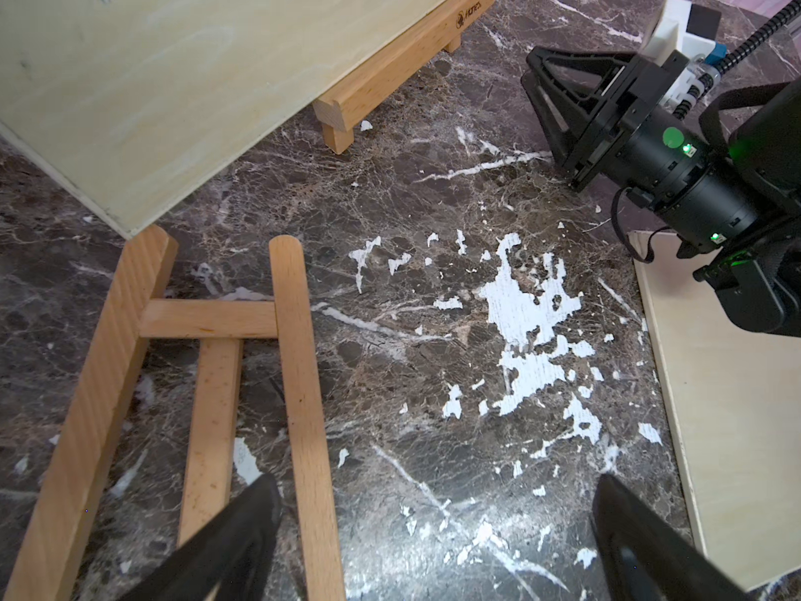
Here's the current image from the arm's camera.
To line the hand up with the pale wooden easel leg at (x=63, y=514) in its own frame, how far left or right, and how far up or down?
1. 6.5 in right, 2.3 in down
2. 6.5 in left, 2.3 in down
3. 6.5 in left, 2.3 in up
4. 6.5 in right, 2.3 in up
2. 6.5 in left, 2.3 in down
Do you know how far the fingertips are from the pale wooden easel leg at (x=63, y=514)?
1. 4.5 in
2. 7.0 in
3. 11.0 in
2. 7.0 in
